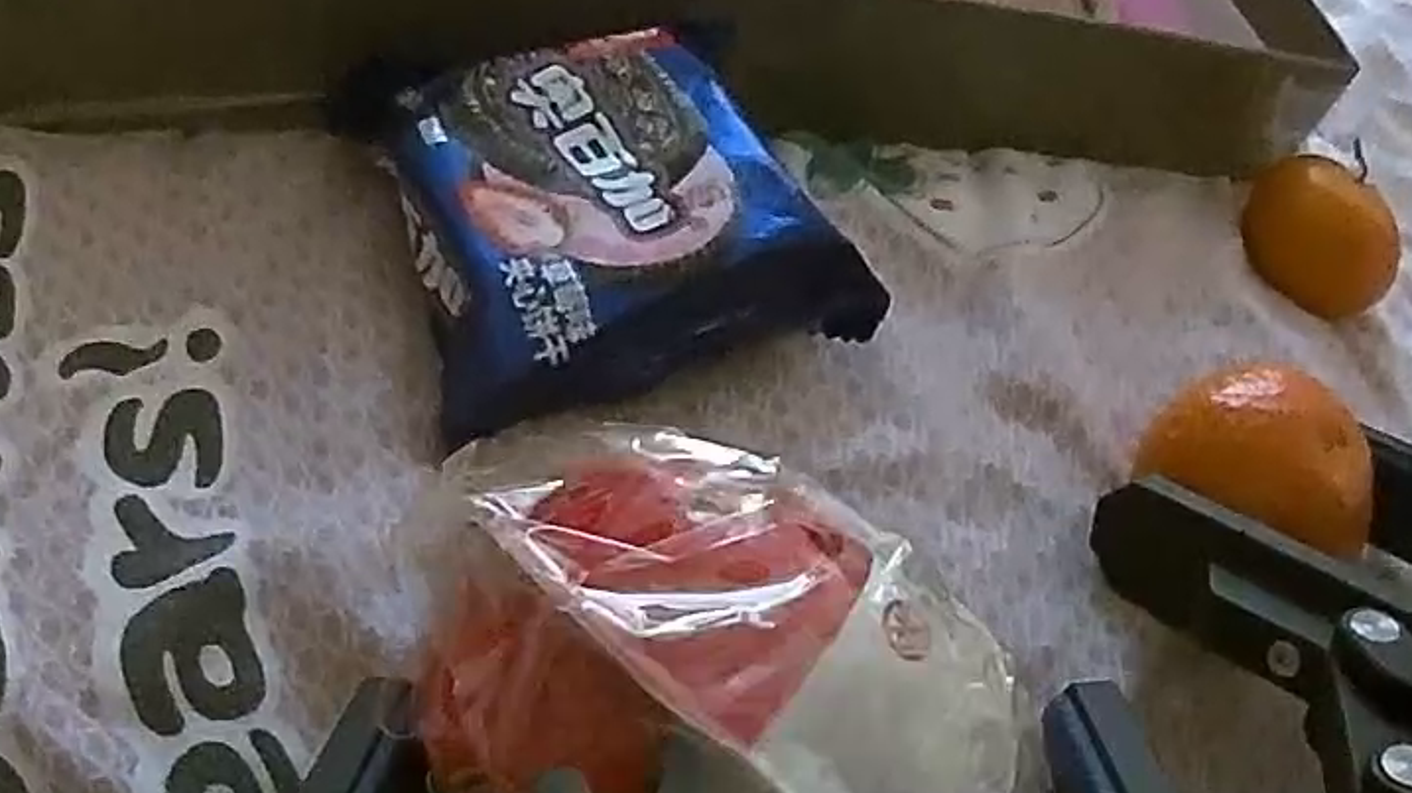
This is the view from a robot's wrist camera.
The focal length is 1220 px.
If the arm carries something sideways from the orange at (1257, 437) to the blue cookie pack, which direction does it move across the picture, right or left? Left
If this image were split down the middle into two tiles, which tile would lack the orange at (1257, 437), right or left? Left
